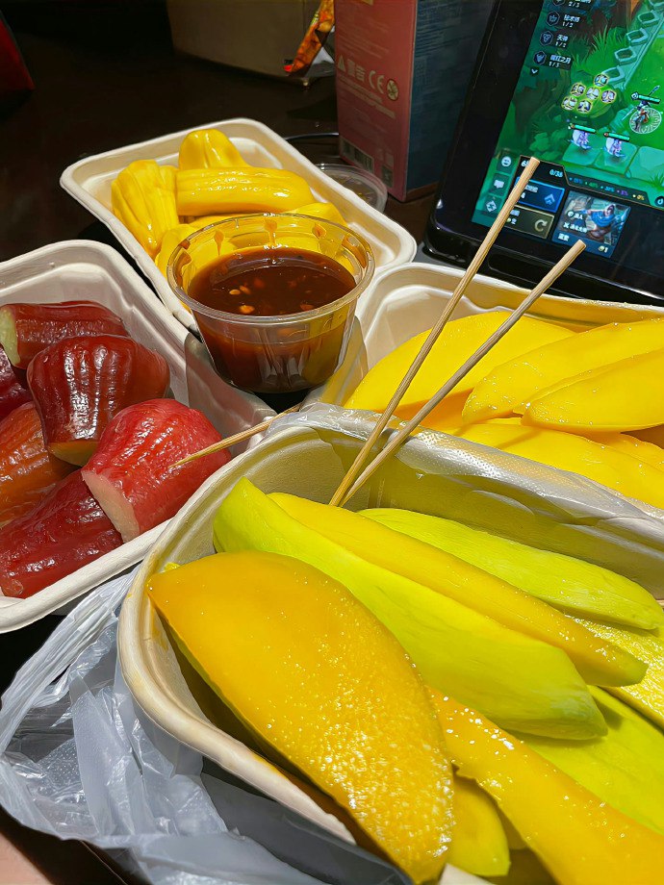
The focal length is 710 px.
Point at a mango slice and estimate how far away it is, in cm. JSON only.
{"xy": [430, 626], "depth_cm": 16.6}
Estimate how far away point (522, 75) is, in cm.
27.8
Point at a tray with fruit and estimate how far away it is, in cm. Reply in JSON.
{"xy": [214, 193], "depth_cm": 33.3}
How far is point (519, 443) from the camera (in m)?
0.212
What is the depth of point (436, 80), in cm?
33.2
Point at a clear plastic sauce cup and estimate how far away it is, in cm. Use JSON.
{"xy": [284, 334], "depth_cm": 24.2}
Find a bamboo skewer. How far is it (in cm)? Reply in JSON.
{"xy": [437, 330], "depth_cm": 20.0}
